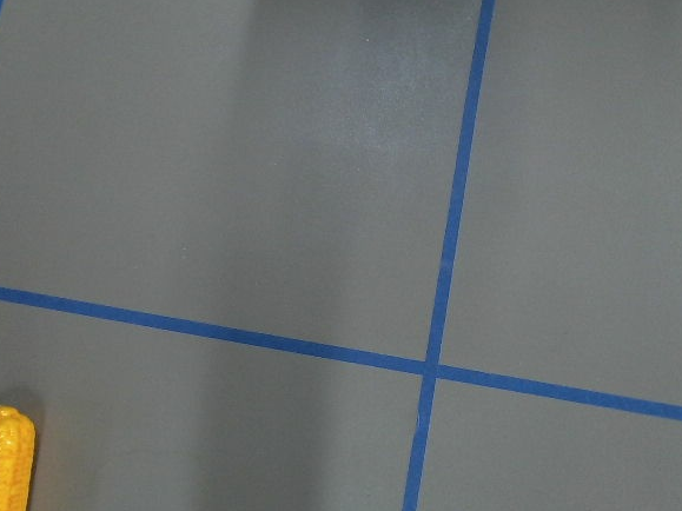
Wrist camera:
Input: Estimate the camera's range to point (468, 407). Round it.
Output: 0.40 m.
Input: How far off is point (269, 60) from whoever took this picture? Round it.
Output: 0.44 m.
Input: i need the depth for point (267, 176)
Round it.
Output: 0.43 m.
